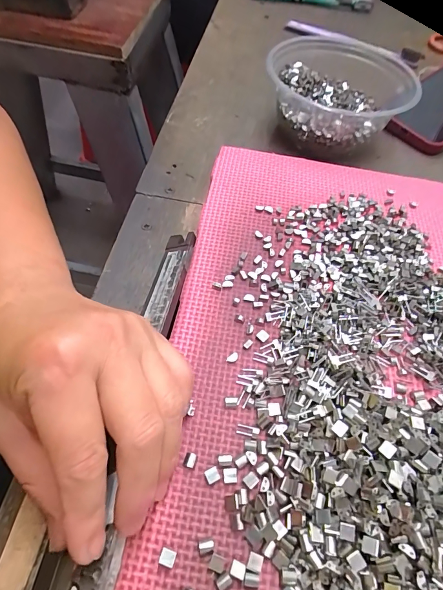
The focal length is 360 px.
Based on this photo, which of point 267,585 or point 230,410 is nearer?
point 267,585

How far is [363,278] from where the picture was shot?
0.248 meters

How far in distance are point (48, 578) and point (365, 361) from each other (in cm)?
18.9

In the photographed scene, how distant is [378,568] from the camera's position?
150mm

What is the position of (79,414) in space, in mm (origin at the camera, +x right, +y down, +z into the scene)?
(-53, 45, 135)

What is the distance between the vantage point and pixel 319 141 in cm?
32.7

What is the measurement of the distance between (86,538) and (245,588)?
0.073m

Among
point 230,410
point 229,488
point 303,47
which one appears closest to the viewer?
point 229,488

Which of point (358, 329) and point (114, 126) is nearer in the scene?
point (358, 329)

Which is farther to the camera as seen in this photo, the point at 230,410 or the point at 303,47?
the point at 303,47

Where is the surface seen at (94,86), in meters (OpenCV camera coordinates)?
(-0.198, -0.325, 0.563)

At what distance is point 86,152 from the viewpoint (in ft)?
4.127

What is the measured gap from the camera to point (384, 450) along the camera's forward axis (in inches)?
6.84

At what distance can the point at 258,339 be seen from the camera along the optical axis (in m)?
0.221

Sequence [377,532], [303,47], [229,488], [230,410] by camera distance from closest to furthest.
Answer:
[377,532] → [229,488] → [230,410] → [303,47]

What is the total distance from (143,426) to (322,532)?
95 millimetres

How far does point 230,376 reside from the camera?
20.8cm

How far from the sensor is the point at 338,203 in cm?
29.0

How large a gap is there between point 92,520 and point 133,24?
632mm

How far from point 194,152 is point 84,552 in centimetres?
30.6

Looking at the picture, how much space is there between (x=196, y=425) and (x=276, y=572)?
0.073 metres

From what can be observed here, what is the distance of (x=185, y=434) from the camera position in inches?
7.43

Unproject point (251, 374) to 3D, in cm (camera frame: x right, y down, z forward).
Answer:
(1.7, 4.6, 20.9)
